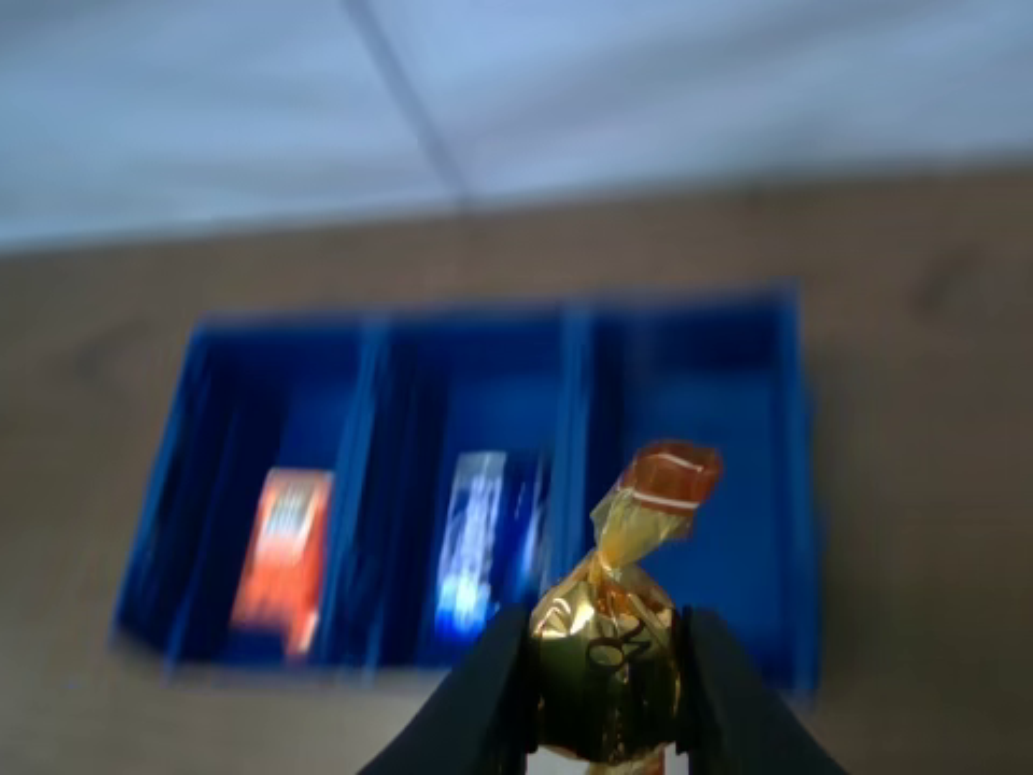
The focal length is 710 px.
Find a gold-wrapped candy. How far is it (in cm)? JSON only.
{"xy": [603, 621], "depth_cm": 8.3}
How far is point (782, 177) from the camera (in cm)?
42.3
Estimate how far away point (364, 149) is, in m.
0.392
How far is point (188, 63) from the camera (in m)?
0.338
